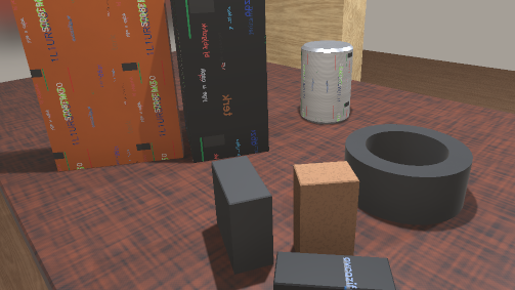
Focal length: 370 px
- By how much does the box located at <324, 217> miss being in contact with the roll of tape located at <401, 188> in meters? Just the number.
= 0.05
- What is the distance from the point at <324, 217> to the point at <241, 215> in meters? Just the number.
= 0.06
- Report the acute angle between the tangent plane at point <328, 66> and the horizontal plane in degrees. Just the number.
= 90
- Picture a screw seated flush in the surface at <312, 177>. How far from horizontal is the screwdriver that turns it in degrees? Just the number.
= 89
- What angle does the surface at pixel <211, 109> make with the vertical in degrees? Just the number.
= 0
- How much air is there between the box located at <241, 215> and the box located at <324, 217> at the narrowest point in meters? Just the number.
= 0.02
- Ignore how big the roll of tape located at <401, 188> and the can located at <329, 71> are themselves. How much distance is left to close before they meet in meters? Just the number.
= 0.12
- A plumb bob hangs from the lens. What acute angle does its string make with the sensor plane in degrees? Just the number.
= 26
